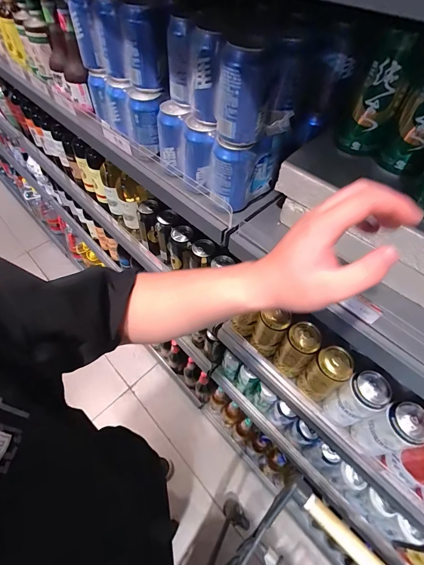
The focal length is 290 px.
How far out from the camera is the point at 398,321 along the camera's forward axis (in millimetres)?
368

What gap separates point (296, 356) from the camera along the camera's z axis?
600 mm

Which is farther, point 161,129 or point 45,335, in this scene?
point 161,129

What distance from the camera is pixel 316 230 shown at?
0.23m

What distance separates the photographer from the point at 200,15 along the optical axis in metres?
0.37

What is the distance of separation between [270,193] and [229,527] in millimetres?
1241

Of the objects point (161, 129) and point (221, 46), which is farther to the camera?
point (161, 129)

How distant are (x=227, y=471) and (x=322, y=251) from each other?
54.75 inches

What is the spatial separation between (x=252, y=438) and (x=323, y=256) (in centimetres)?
111.1

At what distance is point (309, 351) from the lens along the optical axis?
55.3 centimetres

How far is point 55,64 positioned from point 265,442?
4.125 ft

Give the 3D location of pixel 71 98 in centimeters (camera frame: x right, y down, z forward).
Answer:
(-31.7, -41.7, 61.3)

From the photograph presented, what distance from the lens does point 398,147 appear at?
0.38 m

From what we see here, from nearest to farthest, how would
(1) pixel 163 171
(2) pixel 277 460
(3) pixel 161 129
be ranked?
1. (3) pixel 161 129
2. (1) pixel 163 171
3. (2) pixel 277 460

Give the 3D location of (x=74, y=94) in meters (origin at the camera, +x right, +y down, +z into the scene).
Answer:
(-0.311, -0.425, 0.611)

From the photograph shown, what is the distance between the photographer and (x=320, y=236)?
235 mm

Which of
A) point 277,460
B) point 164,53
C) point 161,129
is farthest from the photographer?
point 277,460

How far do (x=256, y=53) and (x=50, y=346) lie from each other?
364 millimetres

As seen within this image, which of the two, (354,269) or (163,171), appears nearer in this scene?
(354,269)

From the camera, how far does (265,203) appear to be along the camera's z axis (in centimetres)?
49.7

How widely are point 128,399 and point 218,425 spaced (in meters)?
0.48

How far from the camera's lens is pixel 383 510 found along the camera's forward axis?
73.7 cm

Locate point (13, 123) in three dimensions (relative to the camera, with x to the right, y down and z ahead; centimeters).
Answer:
(-87.5, -70.2, 120.0)
